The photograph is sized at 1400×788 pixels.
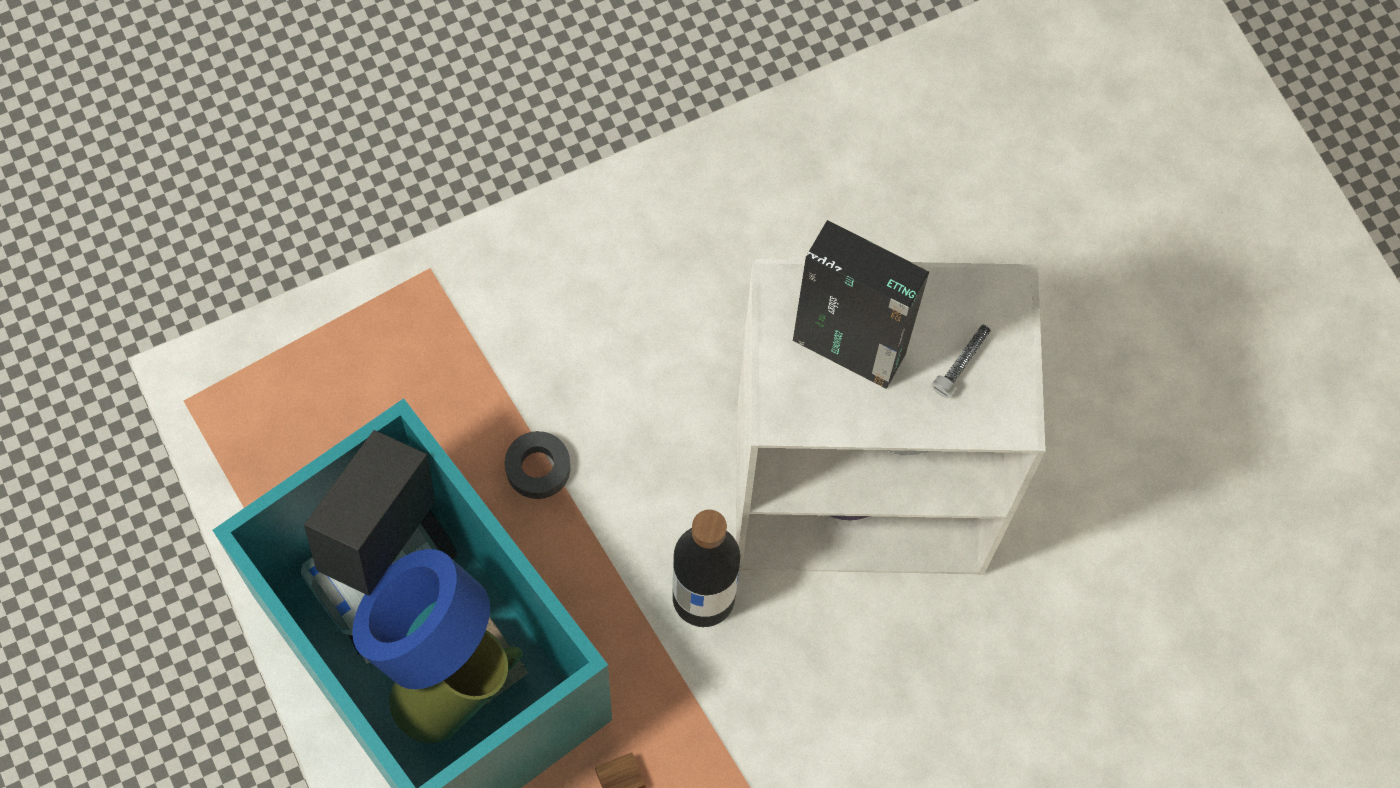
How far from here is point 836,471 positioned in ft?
6.723

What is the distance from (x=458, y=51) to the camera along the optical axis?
10.143 feet

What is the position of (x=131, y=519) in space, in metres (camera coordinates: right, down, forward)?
(-0.703, 0.155, 2.858)

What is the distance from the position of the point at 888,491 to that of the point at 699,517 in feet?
0.584

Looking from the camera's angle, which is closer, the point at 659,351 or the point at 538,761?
the point at 538,761

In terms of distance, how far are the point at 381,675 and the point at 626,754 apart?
0.243 meters

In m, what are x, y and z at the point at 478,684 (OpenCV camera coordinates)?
(-0.197, 0.259, 2.058)

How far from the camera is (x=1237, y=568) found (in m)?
2.220

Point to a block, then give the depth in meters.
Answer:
[370,512], 1.960 meters

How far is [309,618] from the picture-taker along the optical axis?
85.80 inches

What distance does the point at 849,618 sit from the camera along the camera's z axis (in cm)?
219.6

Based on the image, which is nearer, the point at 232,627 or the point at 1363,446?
the point at 1363,446

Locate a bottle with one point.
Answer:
[705,571]

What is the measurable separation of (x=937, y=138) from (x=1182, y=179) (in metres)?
0.253

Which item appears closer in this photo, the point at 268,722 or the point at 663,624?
the point at 663,624

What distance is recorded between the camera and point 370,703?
7.062 feet

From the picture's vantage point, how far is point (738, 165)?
7.735 feet

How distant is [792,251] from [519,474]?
1.190 ft

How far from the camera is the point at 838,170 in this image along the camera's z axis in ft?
7.736
